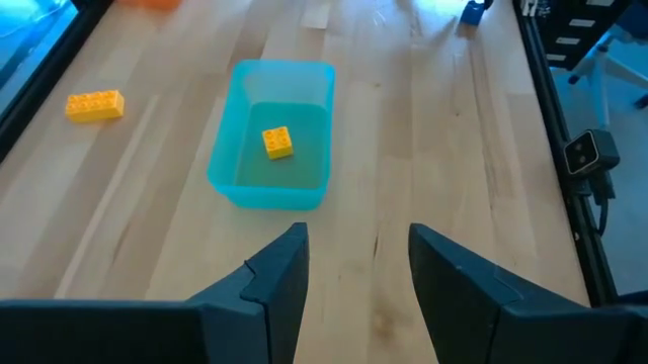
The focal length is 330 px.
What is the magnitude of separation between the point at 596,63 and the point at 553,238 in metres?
2.000

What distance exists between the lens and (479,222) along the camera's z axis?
0.393 metres

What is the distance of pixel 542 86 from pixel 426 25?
21.8cm

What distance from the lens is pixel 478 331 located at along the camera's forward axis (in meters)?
0.064

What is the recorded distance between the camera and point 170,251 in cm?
36.8

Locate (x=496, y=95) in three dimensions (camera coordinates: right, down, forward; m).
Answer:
(0.260, -0.138, 0.500)

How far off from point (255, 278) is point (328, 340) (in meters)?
0.291

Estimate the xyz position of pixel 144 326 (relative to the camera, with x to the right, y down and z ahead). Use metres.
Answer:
(-0.020, 0.016, 0.036)

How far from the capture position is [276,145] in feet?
1.358

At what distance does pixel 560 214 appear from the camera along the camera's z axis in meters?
0.400

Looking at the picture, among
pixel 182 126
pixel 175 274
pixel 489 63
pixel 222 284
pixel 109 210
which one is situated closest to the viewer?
pixel 222 284

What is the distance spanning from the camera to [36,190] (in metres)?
0.400

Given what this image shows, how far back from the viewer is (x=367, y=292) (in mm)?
350

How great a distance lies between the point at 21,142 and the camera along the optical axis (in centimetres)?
43.5

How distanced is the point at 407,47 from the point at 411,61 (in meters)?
0.035

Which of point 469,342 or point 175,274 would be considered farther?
point 175,274

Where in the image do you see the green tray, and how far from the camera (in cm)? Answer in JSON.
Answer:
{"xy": [300, 170], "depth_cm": 42.3}

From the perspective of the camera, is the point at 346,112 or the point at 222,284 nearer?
the point at 222,284
